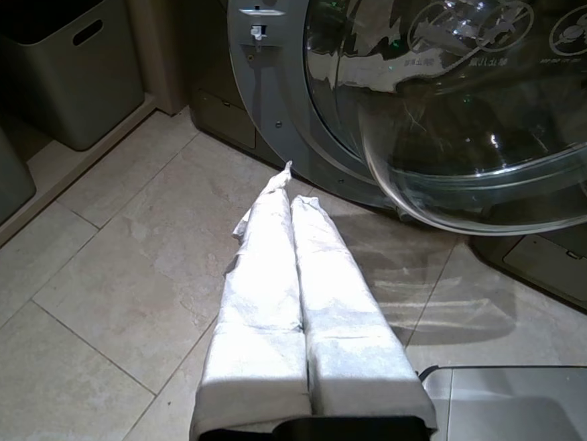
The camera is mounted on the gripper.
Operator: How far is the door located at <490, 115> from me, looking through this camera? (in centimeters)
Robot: 56.3 cm.
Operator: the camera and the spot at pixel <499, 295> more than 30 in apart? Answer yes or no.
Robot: Yes.
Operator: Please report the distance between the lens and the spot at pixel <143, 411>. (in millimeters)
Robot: 773 mm.
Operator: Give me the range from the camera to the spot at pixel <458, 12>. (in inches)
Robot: 18.4 in.
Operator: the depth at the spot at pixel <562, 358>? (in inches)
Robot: 35.3 in.
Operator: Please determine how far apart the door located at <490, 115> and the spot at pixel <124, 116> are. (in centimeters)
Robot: 86.7 cm.
